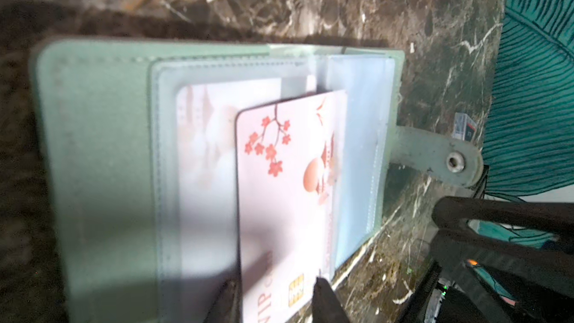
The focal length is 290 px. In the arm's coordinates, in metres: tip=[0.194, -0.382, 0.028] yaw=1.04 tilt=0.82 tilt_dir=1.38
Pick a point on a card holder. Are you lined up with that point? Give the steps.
Card holder: at (93, 149)
Going straight down, the gripper lands at: (254, 284)
Offset right in the image ≈ -0.043 m
Offset up in the image ≈ 0.053 m
Image right, in the arm's axes = (cos(yaw), sin(yaw)) = (cos(1.04), sin(1.04)) = (0.506, 0.862)
Image up, in the arm's axes = (-sin(yaw), cos(yaw)) = (-0.862, 0.506)
Move = offset right · image right + offset up · image up = -0.043 · (0.506, 0.862) + 0.053 · (-0.862, 0.506) = (-0.067, -0.010) m
Goal = tip + move = (0.194, -0.382) + (-0.067, -0.010) = (0.127, -0.392) m
Length of the move = √((-0.067)² + (-0.010)²) = 0.068 m
Lined up (within 0.02 m)? 0.068 ≥ 0.02, so no
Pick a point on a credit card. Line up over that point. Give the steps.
Credit card: at (287, 171)
Going straight down, the gripper lands at: (254, 284)
Offset right in the image ≈ 0.013 m
Offset up in the image ≈ 0.035 m
Image right, in the arm's axes = (cos(yaw), sin(yaw)) = (cos(1.04), sin(1.04)) = (0.506, 0.862)
Image up, in the arm's axes = (-sin(yaw), cos(yaw)) = (-0.862, 0.506)
Move = offset right · image right + offset up · image up = 0.013 · (0.506, 0.862) + 0.035 · (-0.862, 0.506) = (-0.024, 0.029) m
Goal = tip + move = (0.194, -0.382) + (-0.024, 0.029) = (0.170, -0.353) m
Length of the move = √((-0.024)² + 0.029²) = 0.038 m
Lined up before moving (within 0.02 m)? 0.038 ≥ 0.02, so no
